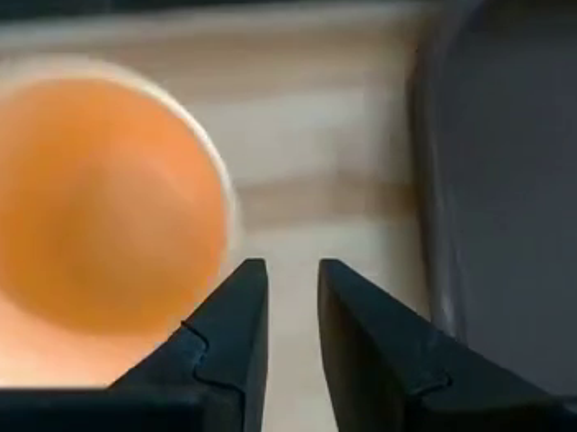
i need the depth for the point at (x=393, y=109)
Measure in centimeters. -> around 23.0 cm
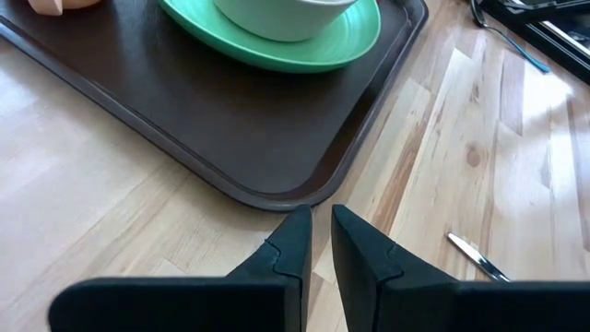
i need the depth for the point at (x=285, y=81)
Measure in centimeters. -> around 28.5 cm
